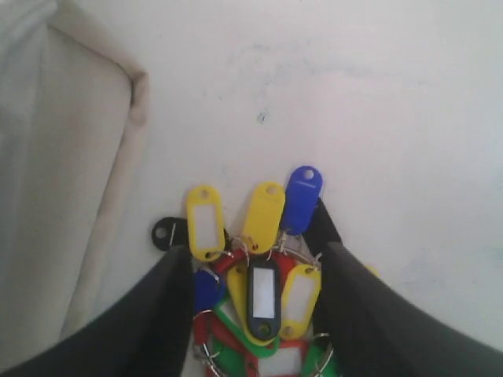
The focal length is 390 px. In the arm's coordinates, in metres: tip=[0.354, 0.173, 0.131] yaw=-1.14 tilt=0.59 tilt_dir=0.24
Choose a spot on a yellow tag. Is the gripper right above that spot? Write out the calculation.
Yellow tag: at (302, 284)
Going straight down, the gripper lands at: (224, 268)
Offset right in the image ≈ 0.048 m
Offset up in the image ≈ -0.009 m
Image right, in the arm's axes = (cos(yaw), sin(yaw)) = (cos(-1.14), sin(-1.14)) = (0.418, -0.909)
Image up, in the arm's axes = (-sin(yaw), cos(yaw)) = (0.909, 0.418)
Move = offset right × image right + offset up × image up = 0.048 × (0.418, -0.909) + (-0.009) × (0.909, 0.418) = (0.012, -0.047) m
Target = tip + move = (0.354, 0.173) + (0.012, -0.047) = (0.366, 0.126) m
Length of the move = √(0.012² + (-0.047)²) = 0.049 m
Lined up (within 0.02 m)? 0.049 ≥ 0.02, so no
